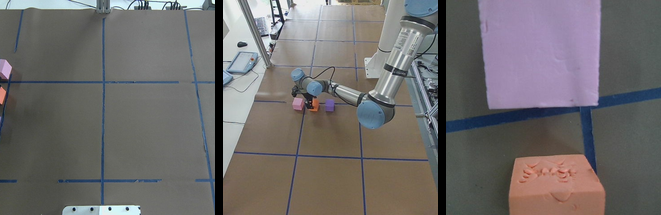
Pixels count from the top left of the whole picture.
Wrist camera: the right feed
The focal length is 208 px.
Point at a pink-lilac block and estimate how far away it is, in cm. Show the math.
Location: (541, 53)
Edge pixels: (483, 54), (599, 54)
Size in pixels = 599 - 483 = 116 px
Real size ≈ 6.2 cm
Distance = focal length * real size / size in pixels = 208 * 6.2 / 116 = 11.1 cm
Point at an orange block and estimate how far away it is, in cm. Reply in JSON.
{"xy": [555, 188], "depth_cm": 12.7}
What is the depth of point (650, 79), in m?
0.181
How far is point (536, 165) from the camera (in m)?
0.155
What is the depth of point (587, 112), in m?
0.182
